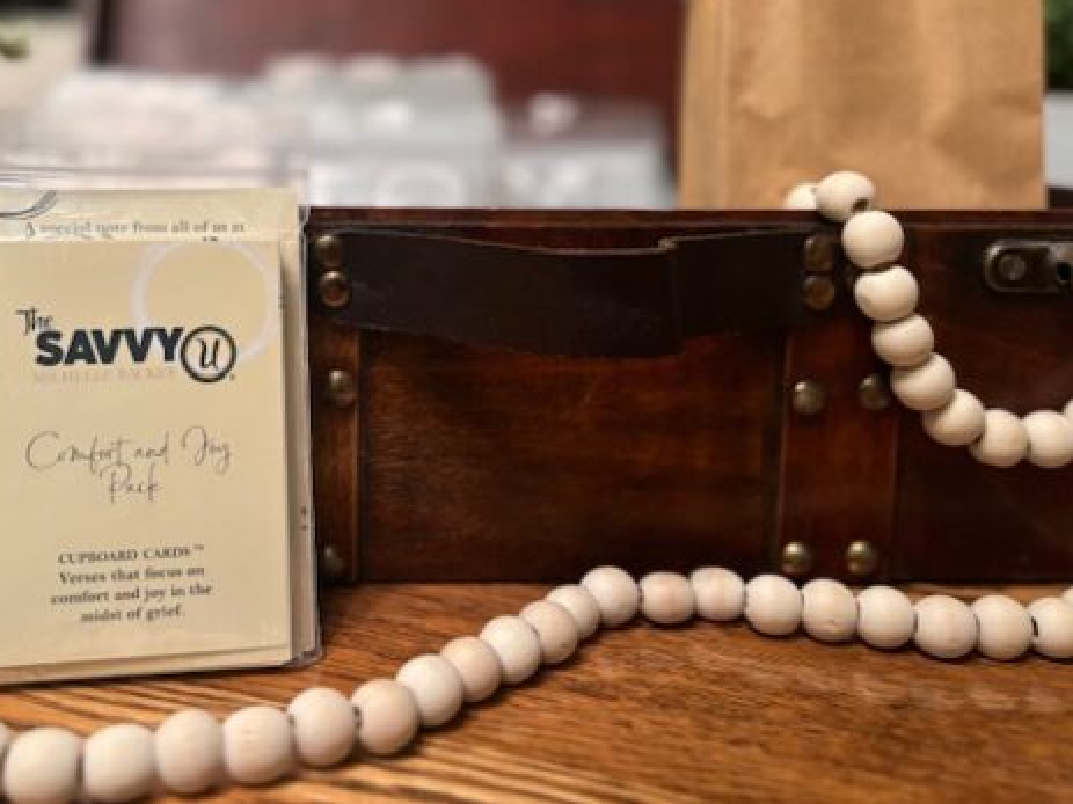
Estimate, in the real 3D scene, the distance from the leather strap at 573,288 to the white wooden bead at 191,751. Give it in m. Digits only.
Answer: 0.135
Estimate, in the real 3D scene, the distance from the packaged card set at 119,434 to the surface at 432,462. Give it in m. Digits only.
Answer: 0.086
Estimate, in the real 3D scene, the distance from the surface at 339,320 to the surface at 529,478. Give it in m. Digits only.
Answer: 0.066
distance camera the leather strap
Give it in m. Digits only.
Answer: 0.349
